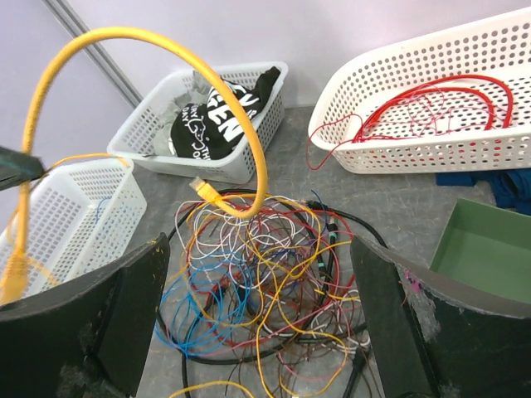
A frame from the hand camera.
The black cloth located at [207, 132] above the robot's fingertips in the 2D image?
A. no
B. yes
B
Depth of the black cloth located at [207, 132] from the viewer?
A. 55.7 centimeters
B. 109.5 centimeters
A
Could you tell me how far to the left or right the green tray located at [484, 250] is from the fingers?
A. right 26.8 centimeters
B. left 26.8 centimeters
A
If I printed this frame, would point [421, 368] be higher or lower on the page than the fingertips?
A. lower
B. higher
A
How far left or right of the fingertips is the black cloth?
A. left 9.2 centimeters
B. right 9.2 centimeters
A
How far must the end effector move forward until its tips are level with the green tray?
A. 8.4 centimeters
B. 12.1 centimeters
B
